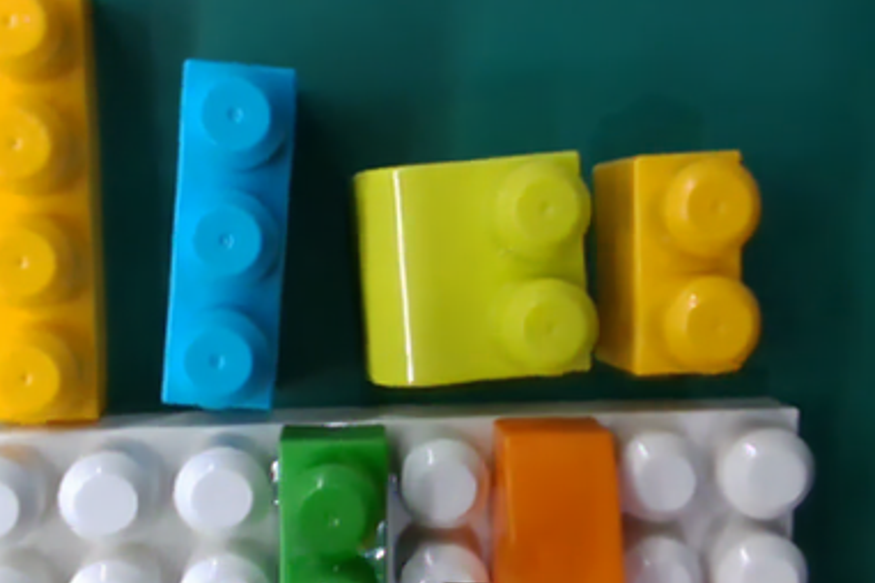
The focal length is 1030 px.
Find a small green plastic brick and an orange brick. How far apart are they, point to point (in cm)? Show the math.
Small green plastic brick: at (331, 524), depth ≈ 28.5 cm
Orange brick: at (559, 533), depth ≈ 29.3 cm
Gap across the image ≈ 6.4 cm
Depth gap = 29.3 - 28.5 = 0.8 cm
Distance = √(gap across the image² + depth gap²) = √(6.4² + 0.8²) = 6.4 cm
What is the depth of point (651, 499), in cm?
30.7
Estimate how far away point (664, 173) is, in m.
0.294
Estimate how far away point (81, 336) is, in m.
0.308
